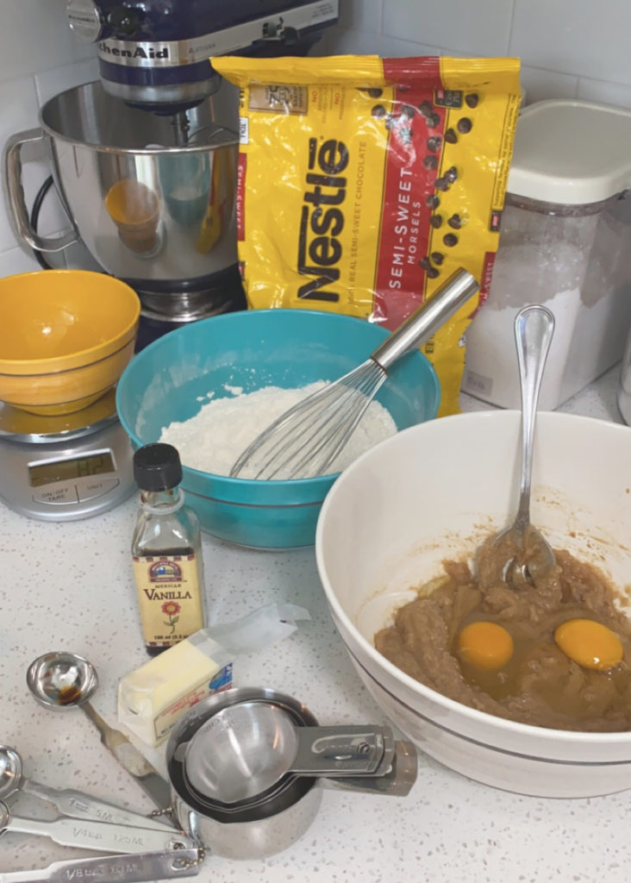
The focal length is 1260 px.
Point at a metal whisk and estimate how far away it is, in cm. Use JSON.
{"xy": [345, 397], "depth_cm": 94.6}
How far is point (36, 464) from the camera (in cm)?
95.7
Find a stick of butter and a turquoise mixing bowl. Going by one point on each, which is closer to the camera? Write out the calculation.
Stick of butter: pixel (196, 669), depth ≈ 78.2 cm
Turquoise mixing bowl: pixel (252, 370), depth ≈ 101.9 cm
Depths: 78.2 < 101.9
Answer: stick of butter
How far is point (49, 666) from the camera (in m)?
0.820
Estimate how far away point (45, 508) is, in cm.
93.8
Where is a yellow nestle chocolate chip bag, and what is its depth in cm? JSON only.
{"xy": [371, 183], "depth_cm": 96.2}
